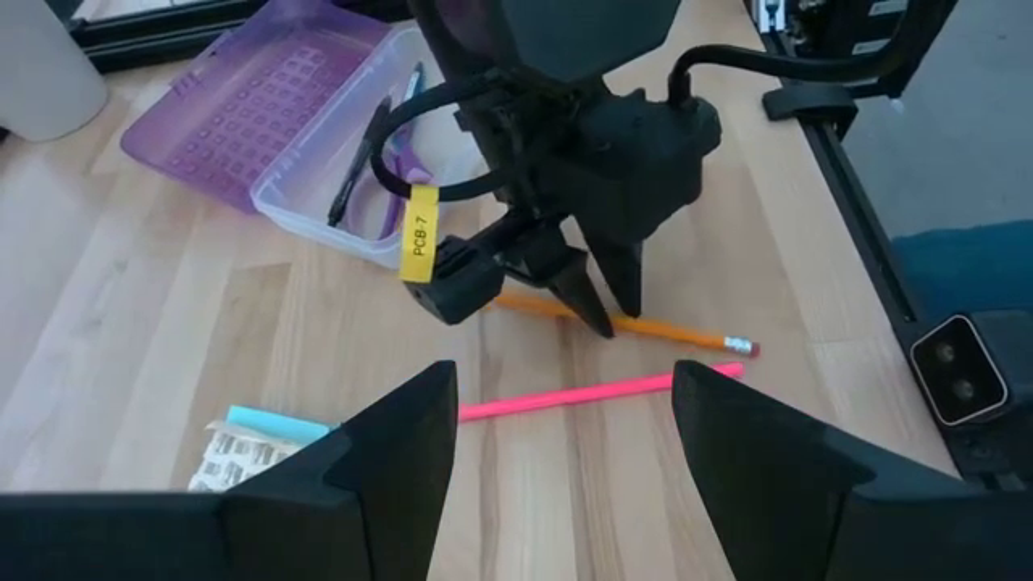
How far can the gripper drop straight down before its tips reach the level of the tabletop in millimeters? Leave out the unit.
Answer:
179
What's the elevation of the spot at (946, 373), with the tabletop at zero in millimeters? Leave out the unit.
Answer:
25
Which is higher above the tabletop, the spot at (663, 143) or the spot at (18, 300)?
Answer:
spot at (663, 143)
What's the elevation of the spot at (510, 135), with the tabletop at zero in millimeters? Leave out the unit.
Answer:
129
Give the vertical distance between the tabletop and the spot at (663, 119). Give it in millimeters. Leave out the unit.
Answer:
135
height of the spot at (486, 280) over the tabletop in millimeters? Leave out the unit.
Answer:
92
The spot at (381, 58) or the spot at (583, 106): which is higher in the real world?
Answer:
spot at (583, 106)
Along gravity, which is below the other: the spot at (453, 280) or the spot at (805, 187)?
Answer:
spot at (805, 187)
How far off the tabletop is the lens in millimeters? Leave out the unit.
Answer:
283
